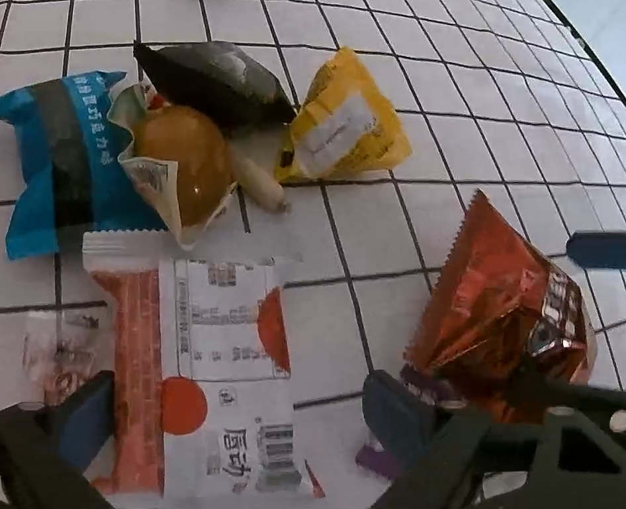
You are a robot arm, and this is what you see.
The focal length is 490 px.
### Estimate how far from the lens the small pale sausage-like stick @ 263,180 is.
roughly 19.3cm

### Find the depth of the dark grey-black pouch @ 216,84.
roughly 16.6cm

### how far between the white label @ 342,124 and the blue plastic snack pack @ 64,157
roughly 10.6cm

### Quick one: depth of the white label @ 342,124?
roughly 19.2cm

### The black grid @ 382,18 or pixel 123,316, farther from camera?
the black grid @ 382,18

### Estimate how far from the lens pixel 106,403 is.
roughly 12.0cm

